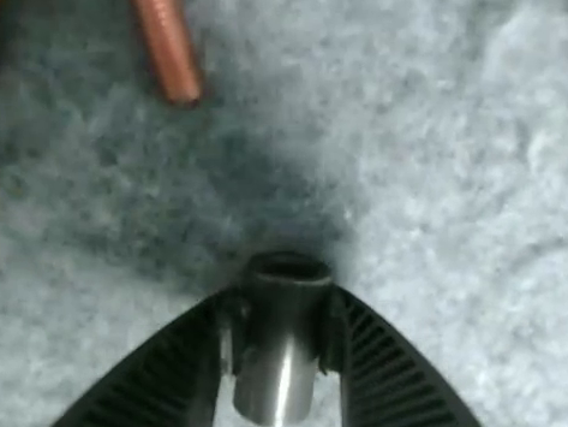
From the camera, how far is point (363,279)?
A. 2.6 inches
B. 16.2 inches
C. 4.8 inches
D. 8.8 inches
C.
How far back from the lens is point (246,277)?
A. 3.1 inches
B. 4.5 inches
B.
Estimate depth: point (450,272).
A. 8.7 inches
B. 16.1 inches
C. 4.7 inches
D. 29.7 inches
C.
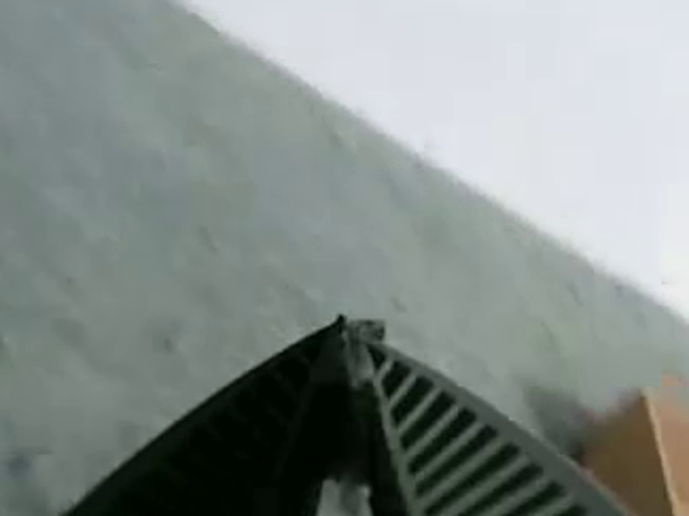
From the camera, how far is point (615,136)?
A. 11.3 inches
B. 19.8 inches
B.
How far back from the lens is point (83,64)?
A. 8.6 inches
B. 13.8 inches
B.
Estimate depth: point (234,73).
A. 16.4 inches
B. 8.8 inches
A.
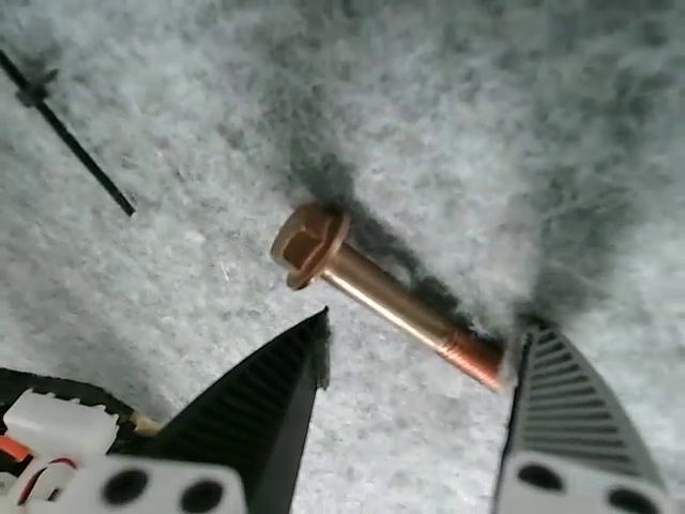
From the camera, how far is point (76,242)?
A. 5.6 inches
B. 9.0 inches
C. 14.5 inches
A.
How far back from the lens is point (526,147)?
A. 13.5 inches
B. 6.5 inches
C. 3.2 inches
C.
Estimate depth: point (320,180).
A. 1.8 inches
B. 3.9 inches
B.
